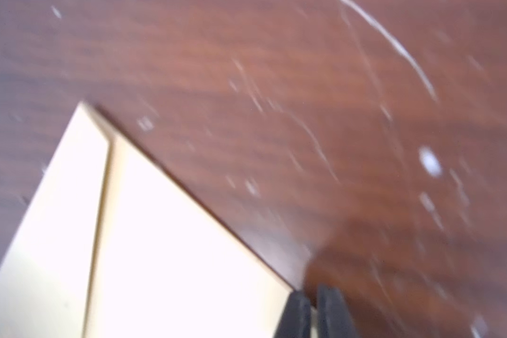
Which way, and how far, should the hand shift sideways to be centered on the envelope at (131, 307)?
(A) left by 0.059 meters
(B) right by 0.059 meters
A
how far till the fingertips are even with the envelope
0.012 meters
